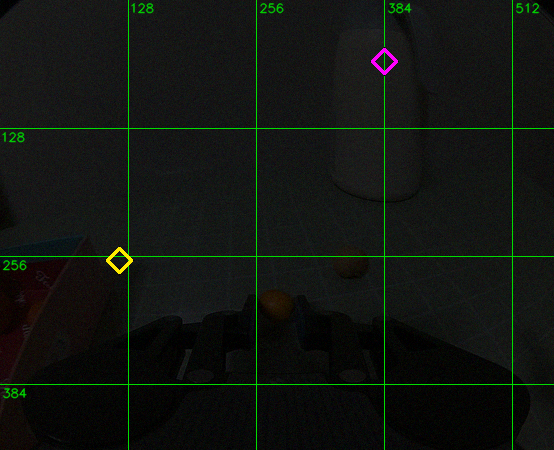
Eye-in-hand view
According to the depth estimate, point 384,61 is 8.3 inches from the camera.
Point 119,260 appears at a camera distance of 9.5 inches.
